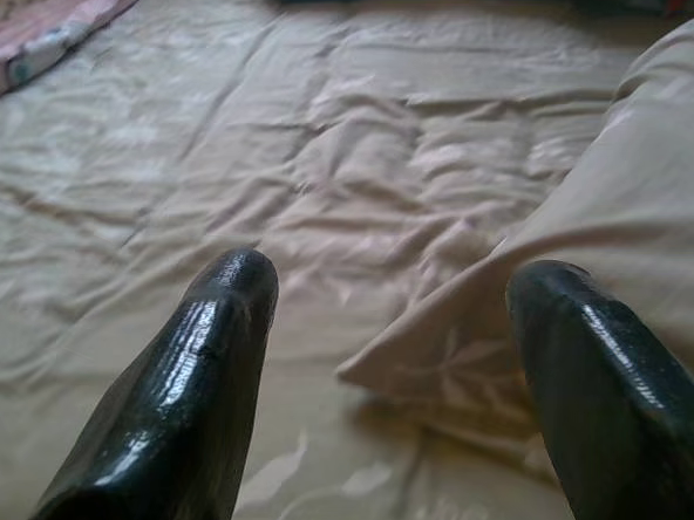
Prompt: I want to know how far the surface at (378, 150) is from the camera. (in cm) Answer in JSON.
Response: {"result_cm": 58.6}

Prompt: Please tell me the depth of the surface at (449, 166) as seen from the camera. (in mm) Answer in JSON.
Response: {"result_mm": 557}

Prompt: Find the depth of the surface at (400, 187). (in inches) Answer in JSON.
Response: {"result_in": 20.7}

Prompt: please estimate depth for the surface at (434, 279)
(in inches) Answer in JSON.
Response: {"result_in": 16.5}

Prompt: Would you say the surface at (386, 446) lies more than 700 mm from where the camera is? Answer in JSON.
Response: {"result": false}

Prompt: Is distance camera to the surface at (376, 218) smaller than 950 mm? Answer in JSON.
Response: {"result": true}

